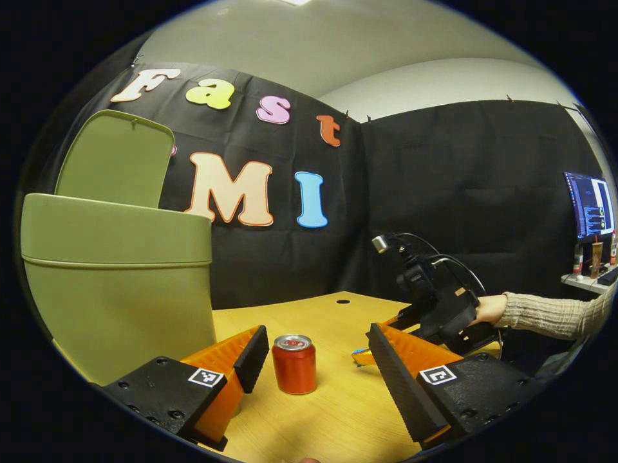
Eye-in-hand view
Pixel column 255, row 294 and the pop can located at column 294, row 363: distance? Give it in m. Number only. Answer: 0.61
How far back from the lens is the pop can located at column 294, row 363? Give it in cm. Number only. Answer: 18
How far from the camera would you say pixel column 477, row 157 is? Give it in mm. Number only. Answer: 721
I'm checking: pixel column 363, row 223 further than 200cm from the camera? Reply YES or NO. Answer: NO
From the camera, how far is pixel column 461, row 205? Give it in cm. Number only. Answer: 79
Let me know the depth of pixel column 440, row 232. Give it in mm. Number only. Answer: 868
